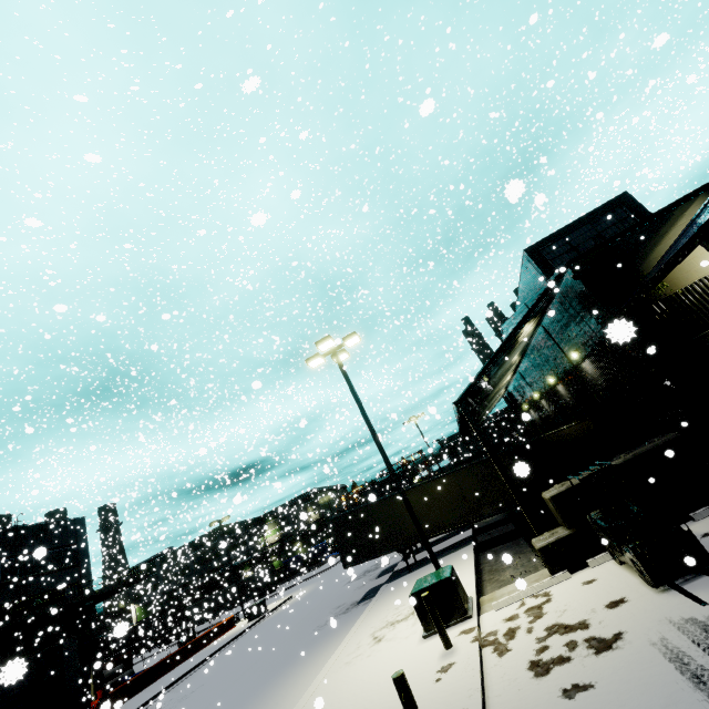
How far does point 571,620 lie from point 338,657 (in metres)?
7.88

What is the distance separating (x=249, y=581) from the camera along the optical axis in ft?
179

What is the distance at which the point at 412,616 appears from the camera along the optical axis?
1188 centimetres

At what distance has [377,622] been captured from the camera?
1323 centimetres

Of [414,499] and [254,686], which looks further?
[414,499]

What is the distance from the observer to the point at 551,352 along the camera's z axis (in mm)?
18891

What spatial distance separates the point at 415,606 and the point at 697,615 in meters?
6.37

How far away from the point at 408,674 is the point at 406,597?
695 cm

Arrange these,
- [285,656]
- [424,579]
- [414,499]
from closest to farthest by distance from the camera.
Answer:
1. [424,579]
2. [285,656]
3. [414,499]

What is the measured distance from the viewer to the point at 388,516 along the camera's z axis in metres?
19.8

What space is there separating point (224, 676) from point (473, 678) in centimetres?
1775

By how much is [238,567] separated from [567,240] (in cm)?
8400

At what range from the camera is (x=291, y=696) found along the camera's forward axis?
36.5ft

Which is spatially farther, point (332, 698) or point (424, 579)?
point (424, 579)

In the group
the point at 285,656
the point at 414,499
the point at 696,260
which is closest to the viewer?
the point at 696,260

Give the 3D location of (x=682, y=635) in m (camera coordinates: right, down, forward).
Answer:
(5.04, 4.31, 5.44)

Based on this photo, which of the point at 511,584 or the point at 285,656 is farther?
the point at 285,656

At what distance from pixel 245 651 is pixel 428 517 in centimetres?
1424

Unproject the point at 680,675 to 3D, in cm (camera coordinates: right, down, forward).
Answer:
(438, 431, 476)

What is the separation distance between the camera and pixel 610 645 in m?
6.01

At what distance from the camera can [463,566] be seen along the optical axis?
14812mm

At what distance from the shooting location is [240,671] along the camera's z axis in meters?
17.3

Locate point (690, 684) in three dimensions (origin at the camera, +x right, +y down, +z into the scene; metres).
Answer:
(4.33, 4.25, 4.57)
